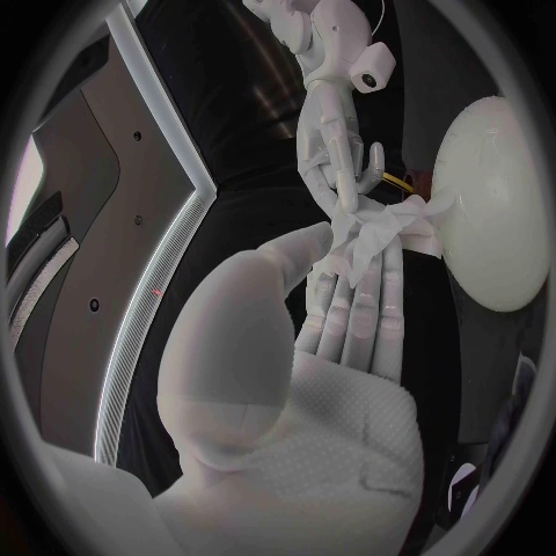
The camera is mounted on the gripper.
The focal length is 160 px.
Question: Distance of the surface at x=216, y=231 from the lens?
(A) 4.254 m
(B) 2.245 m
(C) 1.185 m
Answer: (C) 1.185 m

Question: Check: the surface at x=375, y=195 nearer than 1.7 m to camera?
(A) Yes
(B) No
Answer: (A) Yes

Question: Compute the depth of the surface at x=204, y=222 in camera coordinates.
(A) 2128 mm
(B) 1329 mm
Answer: (B) 1329 mm

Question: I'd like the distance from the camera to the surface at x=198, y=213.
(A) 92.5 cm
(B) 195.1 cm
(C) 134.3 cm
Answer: (C) 134.3 cm

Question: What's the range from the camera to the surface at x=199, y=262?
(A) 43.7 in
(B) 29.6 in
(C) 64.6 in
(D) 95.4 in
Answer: (A) 43.7 in

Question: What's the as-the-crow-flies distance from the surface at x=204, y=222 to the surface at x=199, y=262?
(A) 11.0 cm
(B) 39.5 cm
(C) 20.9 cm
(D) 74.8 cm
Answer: (B) 39.5 cm

